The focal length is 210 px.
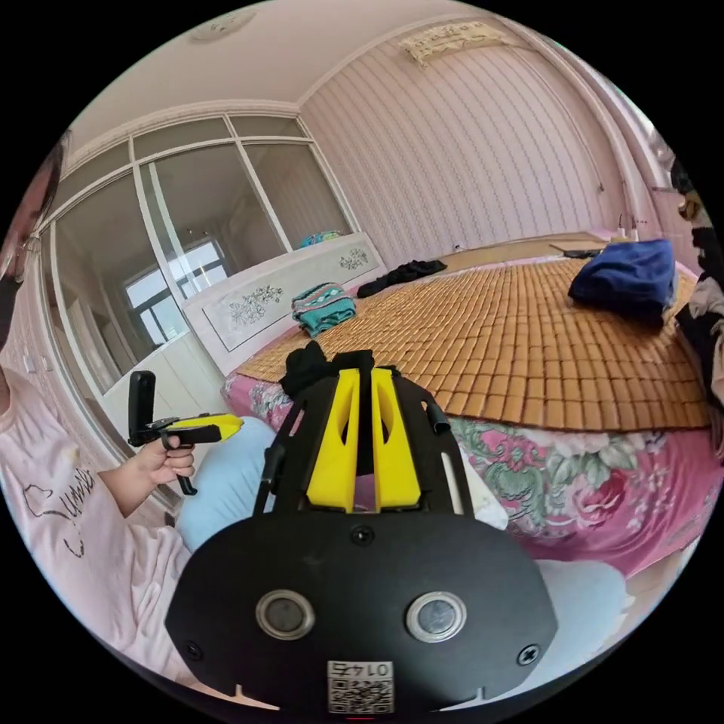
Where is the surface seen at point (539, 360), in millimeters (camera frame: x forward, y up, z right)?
(226, 14, 233)

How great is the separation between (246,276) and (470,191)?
171.0 cm

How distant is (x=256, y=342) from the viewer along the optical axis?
1.17 m

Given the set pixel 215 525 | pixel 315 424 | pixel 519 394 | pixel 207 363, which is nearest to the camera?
pixel 315 424

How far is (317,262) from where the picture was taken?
1473mm

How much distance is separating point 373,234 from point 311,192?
33.44 inches

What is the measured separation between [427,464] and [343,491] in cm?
2.9

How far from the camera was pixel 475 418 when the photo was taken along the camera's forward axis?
20.9 cm

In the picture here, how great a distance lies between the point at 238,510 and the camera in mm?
297

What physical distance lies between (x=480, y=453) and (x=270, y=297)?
53.94 inches

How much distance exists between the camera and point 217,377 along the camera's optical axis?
1.11 m

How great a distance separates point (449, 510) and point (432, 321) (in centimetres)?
49.8

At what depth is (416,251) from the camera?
5.689 feet

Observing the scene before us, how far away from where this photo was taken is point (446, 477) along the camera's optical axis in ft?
0.20

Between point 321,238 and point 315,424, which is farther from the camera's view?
point 321,238

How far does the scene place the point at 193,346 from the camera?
1.02 m

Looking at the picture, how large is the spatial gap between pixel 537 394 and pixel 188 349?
1480 mm

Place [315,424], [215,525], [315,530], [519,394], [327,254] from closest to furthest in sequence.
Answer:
[315,530], [315,424], [519,394], [215,525], [327,254]

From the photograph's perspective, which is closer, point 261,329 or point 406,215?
point 261,329

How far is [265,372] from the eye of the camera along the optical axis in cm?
71.9

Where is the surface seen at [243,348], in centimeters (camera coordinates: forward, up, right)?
(111.4, 12.8, -69.8)

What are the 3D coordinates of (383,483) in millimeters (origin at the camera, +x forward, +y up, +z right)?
(62, -36, 6)

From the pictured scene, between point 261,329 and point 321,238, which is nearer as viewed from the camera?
point 261,329
